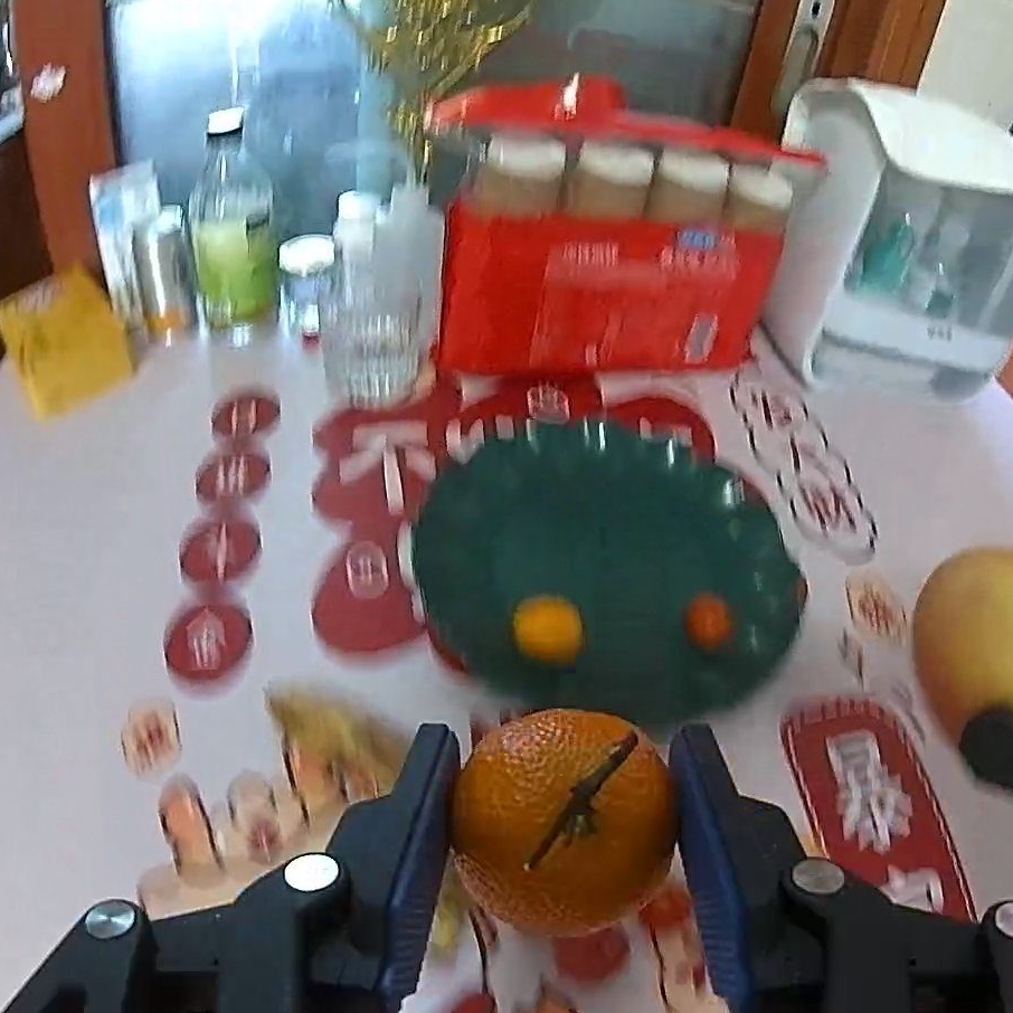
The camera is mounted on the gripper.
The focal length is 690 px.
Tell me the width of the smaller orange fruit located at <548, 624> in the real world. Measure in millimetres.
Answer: That'd be about 38 mm.
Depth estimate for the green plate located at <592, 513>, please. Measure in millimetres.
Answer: The depth is 457 mm.
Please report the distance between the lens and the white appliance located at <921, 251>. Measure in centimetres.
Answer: It's roughly 50.7 cm from the lens.
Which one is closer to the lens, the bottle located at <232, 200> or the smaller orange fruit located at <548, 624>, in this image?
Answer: The nearer one is the smaller orange fruit.
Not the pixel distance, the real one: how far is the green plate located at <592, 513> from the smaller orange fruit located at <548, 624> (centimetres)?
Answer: About 11.3 cm, straight-line.
